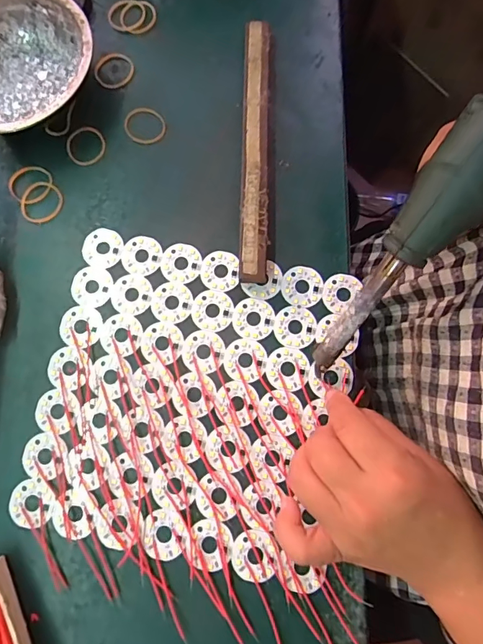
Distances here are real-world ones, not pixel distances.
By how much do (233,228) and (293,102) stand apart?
0.382 ft

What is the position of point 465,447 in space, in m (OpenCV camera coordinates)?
(0.123, 0.068, 0.250)

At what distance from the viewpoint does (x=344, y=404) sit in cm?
27.6

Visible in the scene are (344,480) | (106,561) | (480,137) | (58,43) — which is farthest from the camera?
(58,43)

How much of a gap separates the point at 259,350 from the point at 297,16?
0.945 feet

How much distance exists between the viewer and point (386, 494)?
237 millimetres

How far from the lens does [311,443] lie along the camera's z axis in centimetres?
27.1

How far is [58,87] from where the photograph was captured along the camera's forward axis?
1.133 ft

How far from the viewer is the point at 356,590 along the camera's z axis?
293 millimetres

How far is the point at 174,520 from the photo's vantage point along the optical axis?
0.302 m

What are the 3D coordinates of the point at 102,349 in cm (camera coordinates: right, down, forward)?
(-10.2, 2.0, 32.0)

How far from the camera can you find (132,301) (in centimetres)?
32.5

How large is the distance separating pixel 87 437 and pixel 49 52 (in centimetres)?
31.2

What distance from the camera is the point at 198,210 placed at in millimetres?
336

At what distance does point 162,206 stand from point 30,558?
261 millimetres

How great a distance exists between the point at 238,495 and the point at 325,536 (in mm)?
68

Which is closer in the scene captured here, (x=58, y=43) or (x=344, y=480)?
(x=344, y=480)

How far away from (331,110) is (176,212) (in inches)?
5.93

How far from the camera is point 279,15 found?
363 millimetres

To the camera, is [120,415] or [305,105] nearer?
[120,415]

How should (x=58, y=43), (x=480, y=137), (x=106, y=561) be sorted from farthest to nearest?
(x=58, y=43) > (x=106, y=561) > (x=480, y=137)

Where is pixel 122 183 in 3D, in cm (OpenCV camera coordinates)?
(-9.4, -11.0, 34.0)

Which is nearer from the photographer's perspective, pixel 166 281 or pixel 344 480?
pixel 344 480
